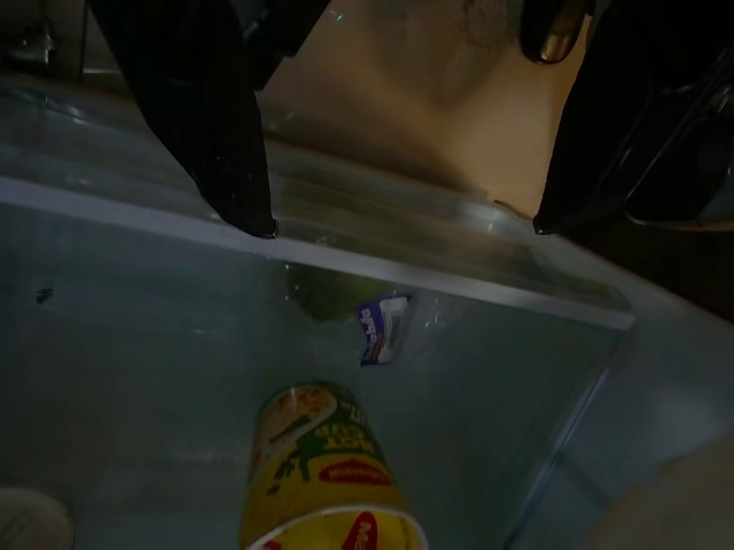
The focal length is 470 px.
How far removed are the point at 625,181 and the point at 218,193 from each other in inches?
2.88

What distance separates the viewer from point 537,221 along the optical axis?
10.6cm

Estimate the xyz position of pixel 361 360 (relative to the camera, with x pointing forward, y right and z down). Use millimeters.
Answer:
(326, -4, 64)

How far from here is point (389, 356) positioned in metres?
0.330

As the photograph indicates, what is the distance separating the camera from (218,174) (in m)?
0.082

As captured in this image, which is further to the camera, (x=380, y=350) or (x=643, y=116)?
(x=380, y=350)

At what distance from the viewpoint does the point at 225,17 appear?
7.2 centimetres

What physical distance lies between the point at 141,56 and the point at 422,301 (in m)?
0.275

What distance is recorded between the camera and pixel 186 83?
6.6cm

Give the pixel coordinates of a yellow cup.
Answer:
(330, 487)

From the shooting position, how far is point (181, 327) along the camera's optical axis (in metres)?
0.304

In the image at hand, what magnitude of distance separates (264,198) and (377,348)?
238 millimetres

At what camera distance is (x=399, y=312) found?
1.060 ft

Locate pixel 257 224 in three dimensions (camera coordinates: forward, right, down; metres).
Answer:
(0.100, -0.024, -0.010)

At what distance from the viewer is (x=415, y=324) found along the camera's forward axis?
0.328 meters
